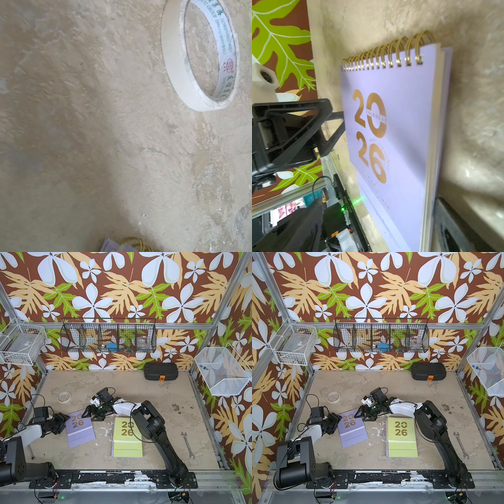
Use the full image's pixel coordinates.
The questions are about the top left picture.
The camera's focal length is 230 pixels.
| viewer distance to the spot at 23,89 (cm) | 10 |
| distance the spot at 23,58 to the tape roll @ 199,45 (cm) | 15 |
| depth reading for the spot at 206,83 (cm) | 20 |
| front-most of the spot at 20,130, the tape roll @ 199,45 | spot at 20,130 |
